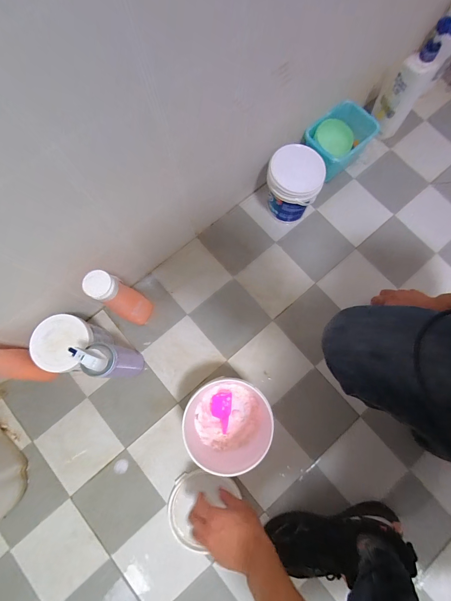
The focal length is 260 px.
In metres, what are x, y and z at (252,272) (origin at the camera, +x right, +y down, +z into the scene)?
(0.075, -0.069, 0.694)

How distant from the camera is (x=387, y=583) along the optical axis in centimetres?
34.7

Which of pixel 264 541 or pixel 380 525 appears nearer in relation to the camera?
pixel 264 541

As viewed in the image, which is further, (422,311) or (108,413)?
(108,413)

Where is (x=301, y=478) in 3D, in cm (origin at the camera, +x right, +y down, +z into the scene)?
(17.1, 40.0, 54.4)

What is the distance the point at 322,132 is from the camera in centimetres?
72.2

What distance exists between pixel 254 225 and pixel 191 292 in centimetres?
25.3

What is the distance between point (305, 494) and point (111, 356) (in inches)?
19.89

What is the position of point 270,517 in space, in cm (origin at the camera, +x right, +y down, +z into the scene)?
(9.7, 46.8, 51.9)

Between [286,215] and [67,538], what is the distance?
2.938ft

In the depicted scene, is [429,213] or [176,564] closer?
[176,564]

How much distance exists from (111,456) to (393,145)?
3.727 ft

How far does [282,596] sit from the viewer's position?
0.289 meters

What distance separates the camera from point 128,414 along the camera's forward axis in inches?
24.24

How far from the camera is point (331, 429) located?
57.1cm

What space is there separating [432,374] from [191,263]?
56.5 centimetres

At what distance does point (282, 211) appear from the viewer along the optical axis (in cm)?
68.6

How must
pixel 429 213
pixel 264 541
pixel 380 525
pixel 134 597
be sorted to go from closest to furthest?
1. pixel 264 541
2. pixel 380 525
3. pixel 134 597
4. pixel 429 213

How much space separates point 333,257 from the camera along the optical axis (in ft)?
2.350

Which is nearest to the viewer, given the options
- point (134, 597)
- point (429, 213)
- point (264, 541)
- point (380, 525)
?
point (264, 541)

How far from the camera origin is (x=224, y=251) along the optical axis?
724mm

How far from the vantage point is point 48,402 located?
26.78 inches
